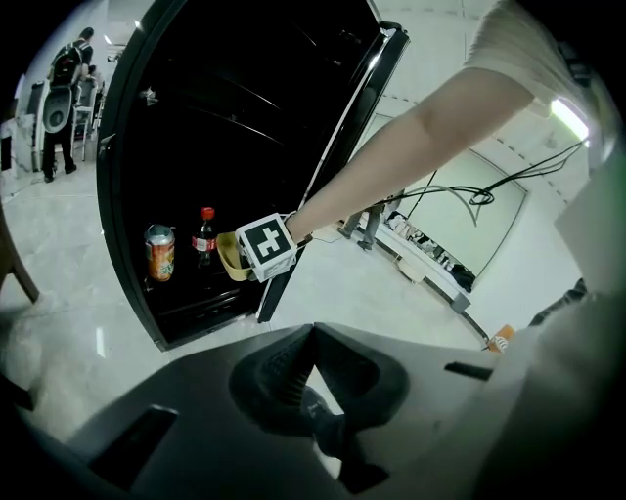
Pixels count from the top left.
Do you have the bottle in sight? yes
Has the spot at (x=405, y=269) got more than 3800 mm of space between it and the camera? no
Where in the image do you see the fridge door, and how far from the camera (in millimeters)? (x=337, y=146), 301 mm
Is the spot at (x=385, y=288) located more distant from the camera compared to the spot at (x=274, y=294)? yes
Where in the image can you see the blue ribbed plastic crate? I don't see the blue ribbed plastic crate anywhere in the frame.
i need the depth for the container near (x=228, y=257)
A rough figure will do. around 358 mm
